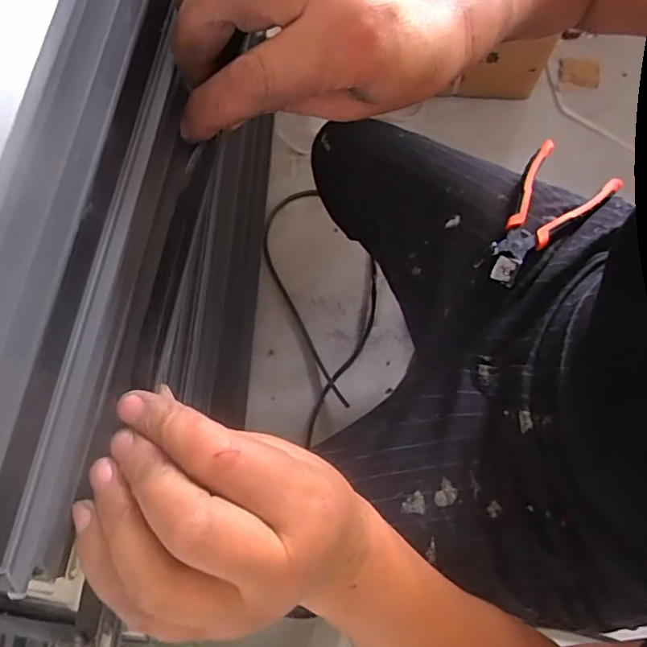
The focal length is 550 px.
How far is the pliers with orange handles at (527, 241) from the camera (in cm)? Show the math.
Opposite edges: (497, 282), (615, 178)
True size ~ 16.0 cm
Apparent size = sqrt((615 - 497)**2 + (282 - 178)**2) = 157 px
Distance from the camera = focal length * true size / apparent size = 550 * 16.0 / 157 = 56.1 cm
